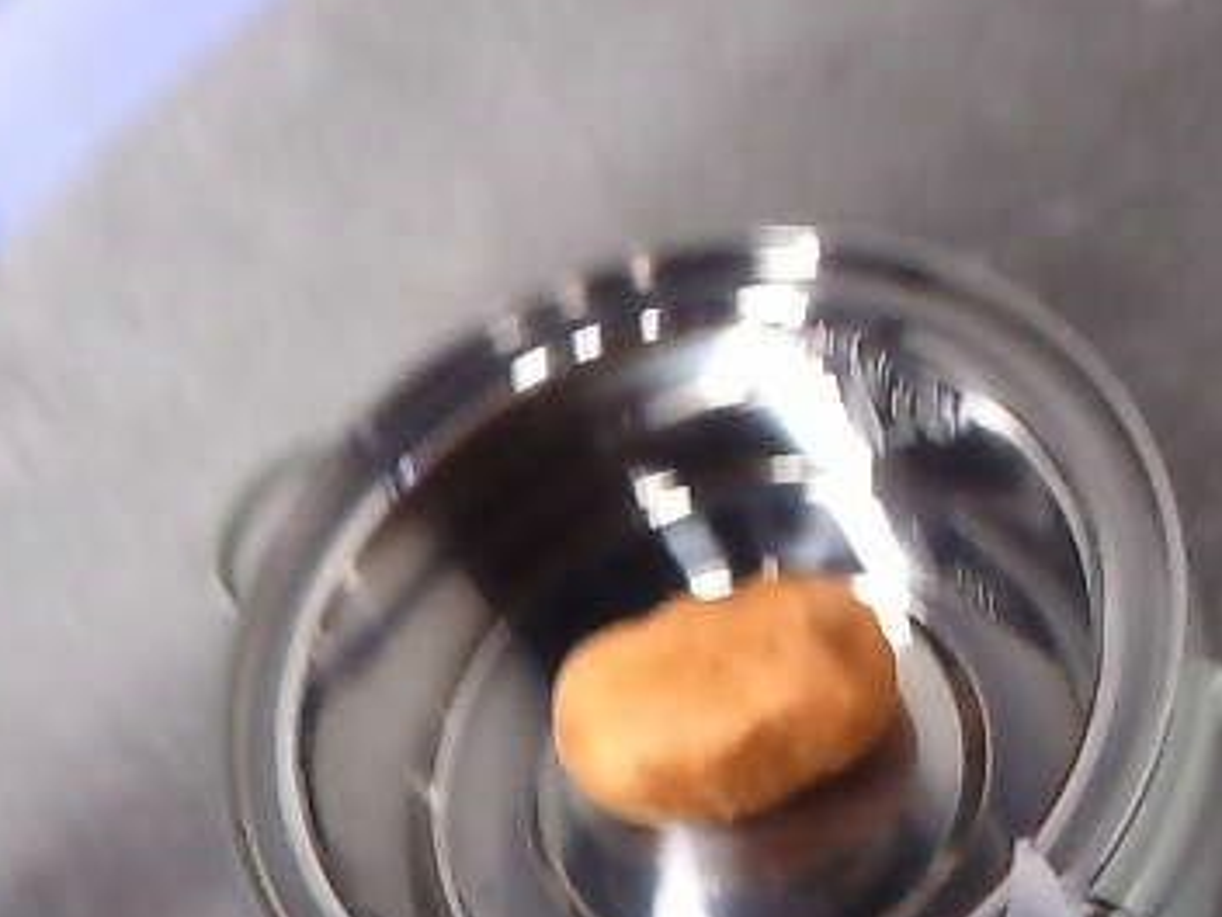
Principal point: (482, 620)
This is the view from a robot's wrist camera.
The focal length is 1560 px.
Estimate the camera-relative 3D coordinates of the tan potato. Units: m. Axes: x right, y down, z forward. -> [0.057, 0.023, 0.396]
